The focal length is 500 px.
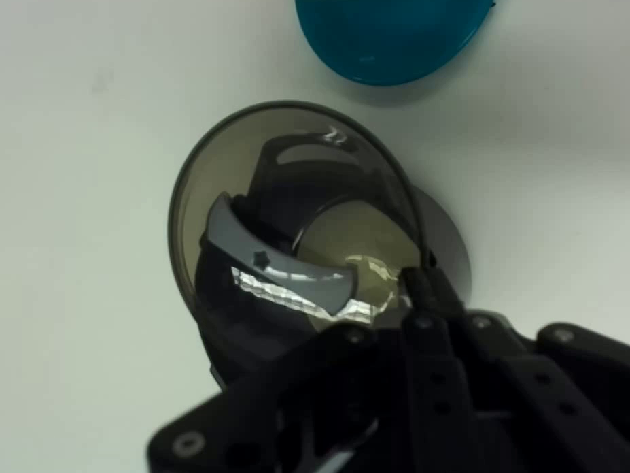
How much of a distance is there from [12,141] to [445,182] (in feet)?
1.018

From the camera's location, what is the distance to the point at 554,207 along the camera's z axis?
0.225 meters

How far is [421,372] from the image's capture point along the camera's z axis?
0.099 meters

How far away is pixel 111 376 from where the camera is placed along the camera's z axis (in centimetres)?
37.7

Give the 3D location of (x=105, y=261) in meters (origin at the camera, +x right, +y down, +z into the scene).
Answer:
(-0.147, 0.018, 0.353)

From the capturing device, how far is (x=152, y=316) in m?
0.345

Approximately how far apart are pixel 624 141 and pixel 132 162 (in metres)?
0.273

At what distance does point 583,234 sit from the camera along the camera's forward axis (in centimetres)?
22.2

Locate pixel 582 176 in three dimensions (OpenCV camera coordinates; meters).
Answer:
(0.118, -0.026, 0.218)

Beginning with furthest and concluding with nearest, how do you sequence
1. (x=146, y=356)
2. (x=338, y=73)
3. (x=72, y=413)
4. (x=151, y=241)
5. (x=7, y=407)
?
(x=7, y=407) → (x=72, y=413) → (x=146, y=356) → (x=151, y=241) → (x=338, y=73)

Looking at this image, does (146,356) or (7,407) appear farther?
(7,407)

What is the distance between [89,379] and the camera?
38.8 centimetres

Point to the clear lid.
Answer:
(292, 269)

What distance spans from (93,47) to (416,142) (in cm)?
21.4

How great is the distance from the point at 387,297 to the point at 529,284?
0.099 m

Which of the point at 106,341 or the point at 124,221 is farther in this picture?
the point at 106,341

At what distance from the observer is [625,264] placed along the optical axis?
0.218m

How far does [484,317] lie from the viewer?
5.09 inches
